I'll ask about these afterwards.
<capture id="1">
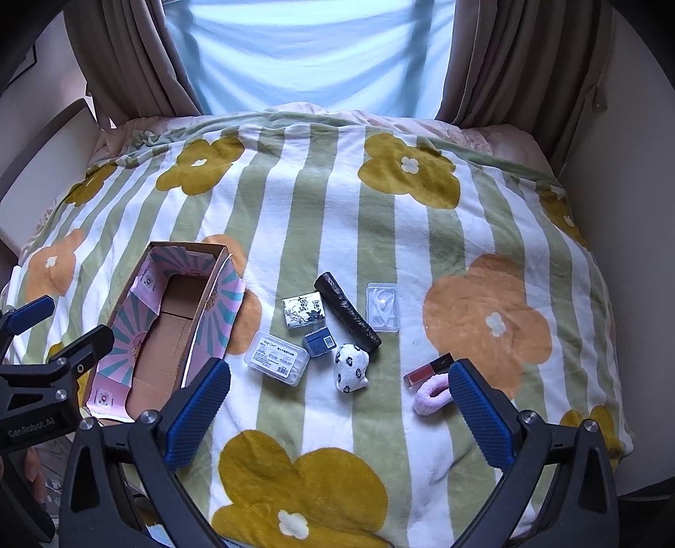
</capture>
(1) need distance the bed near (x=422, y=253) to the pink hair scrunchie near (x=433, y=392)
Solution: I get 25.4 cm.
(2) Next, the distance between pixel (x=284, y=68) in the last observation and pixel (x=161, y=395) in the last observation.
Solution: About 114.0 cm, straight-line.
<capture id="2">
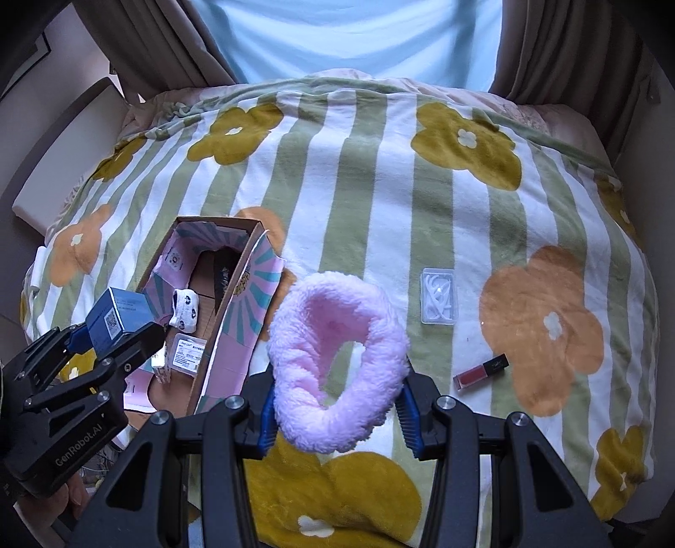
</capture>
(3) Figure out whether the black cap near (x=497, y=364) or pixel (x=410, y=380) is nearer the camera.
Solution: Pixel (x=410, y=380) is nearer.
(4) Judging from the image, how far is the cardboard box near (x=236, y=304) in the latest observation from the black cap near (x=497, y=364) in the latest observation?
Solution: I get 35.3 cm.
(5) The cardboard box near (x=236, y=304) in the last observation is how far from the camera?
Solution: Estimated at 29.6 cm.
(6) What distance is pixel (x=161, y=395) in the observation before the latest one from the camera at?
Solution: It's 32.0 cm away.
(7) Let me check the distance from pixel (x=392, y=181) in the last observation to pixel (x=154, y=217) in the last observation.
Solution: I'd say 51.9 cm.
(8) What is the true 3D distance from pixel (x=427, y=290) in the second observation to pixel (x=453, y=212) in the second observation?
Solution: About 14.4 cm.
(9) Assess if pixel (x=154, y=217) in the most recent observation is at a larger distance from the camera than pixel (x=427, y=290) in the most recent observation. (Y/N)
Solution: Y
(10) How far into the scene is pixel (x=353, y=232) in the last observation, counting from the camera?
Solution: It's about 41.3 cm away.
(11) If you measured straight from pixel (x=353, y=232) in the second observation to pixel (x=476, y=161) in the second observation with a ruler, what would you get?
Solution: Just about 29.9 cm.
